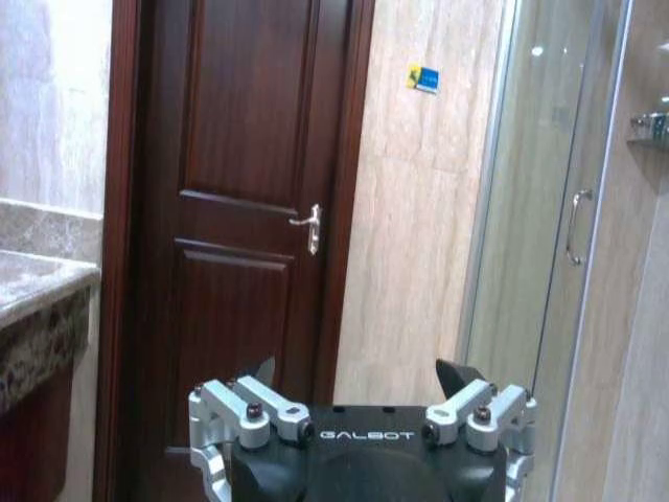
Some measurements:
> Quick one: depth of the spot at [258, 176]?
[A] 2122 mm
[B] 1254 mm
B
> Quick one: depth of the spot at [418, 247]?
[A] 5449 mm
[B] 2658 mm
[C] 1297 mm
C
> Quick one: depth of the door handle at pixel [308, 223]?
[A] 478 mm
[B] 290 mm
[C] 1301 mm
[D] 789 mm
C
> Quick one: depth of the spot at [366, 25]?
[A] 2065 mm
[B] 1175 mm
B
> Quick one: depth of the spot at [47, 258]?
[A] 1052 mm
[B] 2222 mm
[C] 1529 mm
A
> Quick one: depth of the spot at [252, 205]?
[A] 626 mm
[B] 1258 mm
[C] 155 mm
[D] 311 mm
B
